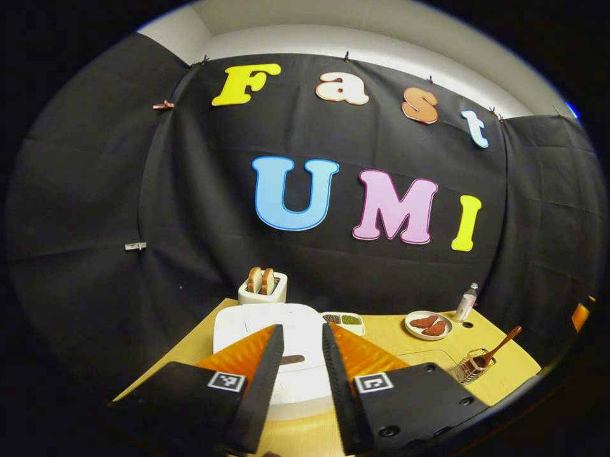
Can you tell me which is farther away, pixel (358, 171) or pixel (340, 379)?
[A] pixel (358, 171) [B] pixel (340, 379)
Answer: [A]
what is distance of pixel (243, 107) to the camera
[A] 1031 millimeters [B] 712 millimeters
Answer: [B]
is pixel (245, 172) further away than 370 millimeters from cam
[A] No [B] Yes
Answer: [B]
Depth of pixel (255, 127) from the viewer?
[A] 1376 millimeters [B] 727 millimeters
Answer: [B]
